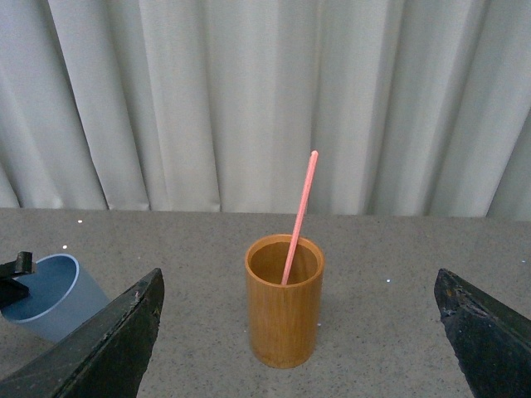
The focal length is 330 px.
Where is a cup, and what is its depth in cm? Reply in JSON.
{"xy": [283, 311], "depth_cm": 32.3}
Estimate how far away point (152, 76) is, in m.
0.51
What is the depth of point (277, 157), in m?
0.58
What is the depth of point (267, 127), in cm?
56.0
